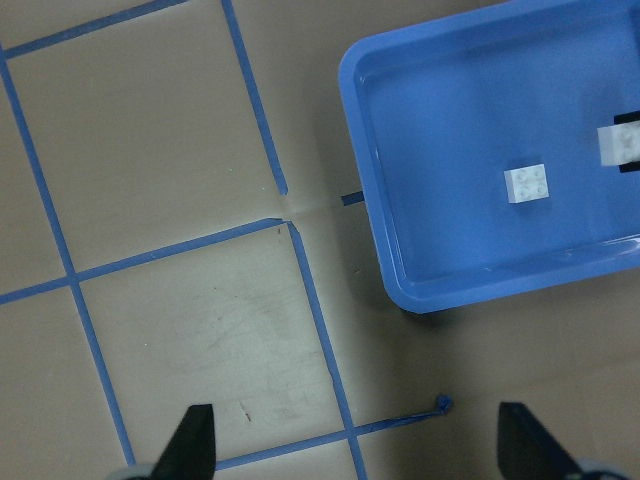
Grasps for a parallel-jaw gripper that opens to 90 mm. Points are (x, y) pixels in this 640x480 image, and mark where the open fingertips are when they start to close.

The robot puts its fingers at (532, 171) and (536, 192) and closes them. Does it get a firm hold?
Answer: No

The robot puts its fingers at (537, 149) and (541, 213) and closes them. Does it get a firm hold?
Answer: Yes

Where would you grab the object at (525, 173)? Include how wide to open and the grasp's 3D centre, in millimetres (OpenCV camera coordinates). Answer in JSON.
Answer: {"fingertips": [[495, 190], [550, 178]], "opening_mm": 55, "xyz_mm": [198, -57, 459]}

